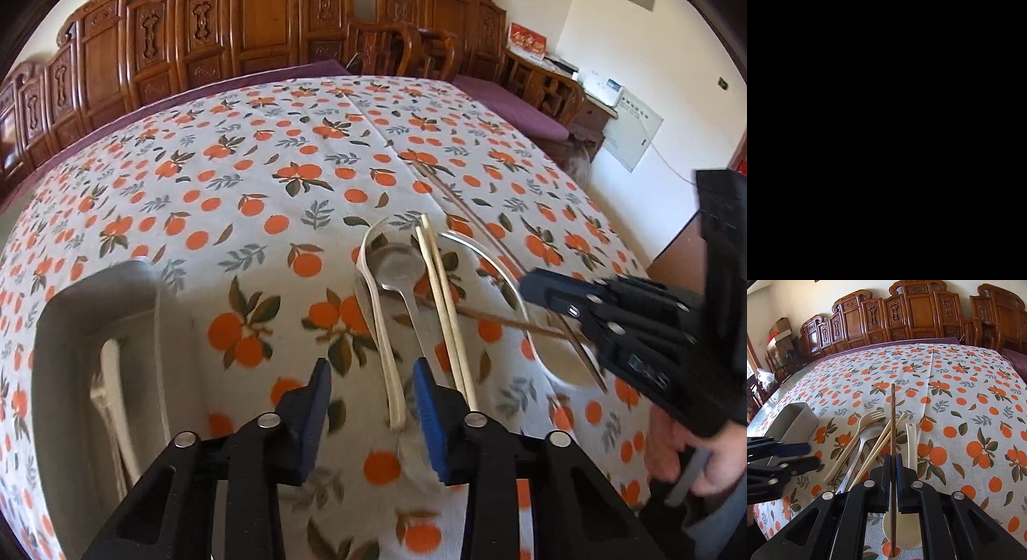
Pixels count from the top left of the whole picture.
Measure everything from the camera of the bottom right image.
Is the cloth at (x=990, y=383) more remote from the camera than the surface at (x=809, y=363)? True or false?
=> false
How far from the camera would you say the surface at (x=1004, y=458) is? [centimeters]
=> 12.4 cm
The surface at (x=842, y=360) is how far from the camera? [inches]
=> 23.8 in
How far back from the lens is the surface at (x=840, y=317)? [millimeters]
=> 1101 mm
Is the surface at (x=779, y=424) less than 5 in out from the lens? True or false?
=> false
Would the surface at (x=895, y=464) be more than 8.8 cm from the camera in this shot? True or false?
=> true
